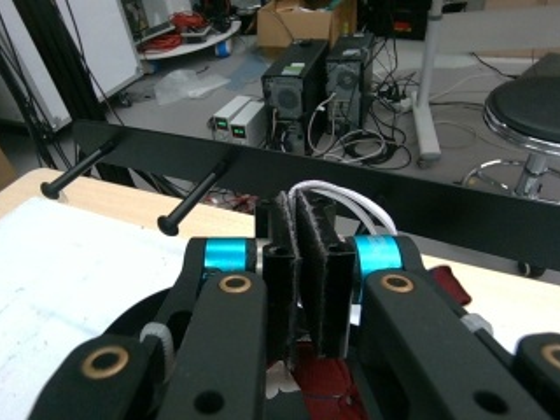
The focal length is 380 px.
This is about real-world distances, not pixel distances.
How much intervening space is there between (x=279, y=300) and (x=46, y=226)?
1.436ft

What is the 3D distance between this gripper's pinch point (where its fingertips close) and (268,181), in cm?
4.5

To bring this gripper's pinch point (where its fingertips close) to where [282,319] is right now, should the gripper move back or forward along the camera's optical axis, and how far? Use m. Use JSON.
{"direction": "back", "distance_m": 0.030}

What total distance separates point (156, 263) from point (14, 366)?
14.1 cm

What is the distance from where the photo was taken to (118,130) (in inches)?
6.85

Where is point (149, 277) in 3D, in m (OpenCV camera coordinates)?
(-0.122, 0.063, 0.347)

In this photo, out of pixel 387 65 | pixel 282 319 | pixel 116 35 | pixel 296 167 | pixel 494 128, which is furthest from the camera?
pixel 387 65

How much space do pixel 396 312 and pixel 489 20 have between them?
1.801 m

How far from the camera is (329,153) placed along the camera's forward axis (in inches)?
63.37

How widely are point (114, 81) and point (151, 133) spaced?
2.102 m

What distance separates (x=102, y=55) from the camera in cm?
187.1

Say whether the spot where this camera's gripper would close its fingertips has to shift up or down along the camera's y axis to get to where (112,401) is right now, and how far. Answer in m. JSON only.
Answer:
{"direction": "down", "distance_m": 0.018}

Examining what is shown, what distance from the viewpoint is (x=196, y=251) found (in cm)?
8.7

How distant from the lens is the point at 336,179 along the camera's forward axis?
0.141m

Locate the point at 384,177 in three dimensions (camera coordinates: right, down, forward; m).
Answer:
(0.035, -0.011, 0.133)

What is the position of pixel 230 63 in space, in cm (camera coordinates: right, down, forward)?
(-32.8, -95.4, 246.0)

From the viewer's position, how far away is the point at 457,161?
1.502m

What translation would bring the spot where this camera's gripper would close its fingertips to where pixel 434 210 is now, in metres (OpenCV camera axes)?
(0.051, -0.006, 0.019)

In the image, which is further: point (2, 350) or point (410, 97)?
point (410, 97)

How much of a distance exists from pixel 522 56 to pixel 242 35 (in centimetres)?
181.0

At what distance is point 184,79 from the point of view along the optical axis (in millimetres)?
2338

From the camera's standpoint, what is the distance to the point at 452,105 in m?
1.831

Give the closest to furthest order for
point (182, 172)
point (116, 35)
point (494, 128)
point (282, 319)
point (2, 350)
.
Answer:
point (282, 319) < point (182, 172) < point (2, 350) < point (494, 128) < point (116, 35)

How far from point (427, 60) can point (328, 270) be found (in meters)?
1.686

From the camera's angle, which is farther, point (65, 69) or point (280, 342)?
point (65, 69)

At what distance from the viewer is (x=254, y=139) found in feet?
5.279

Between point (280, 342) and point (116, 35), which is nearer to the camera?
point (280, 342)
